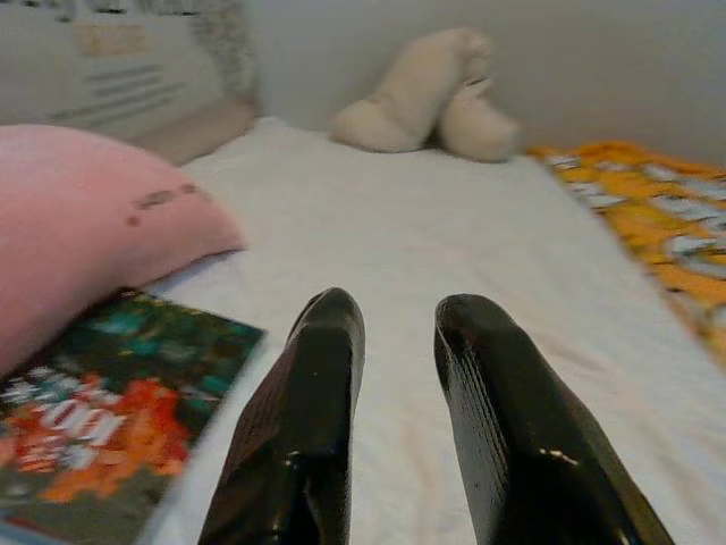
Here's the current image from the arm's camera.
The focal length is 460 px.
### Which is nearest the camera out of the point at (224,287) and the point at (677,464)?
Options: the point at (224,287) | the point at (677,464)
the point at (677,464)

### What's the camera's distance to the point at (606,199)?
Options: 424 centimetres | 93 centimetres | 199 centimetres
93 centimetres

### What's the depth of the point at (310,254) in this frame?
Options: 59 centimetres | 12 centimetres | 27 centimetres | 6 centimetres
59 centimetres

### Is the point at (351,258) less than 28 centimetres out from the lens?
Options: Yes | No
No

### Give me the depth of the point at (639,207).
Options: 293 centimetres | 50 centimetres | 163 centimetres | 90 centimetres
90 centimetres

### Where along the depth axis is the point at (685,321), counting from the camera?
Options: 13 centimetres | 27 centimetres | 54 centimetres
54 centimetres

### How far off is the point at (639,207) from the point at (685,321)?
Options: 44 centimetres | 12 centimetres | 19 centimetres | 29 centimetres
44 centimetres

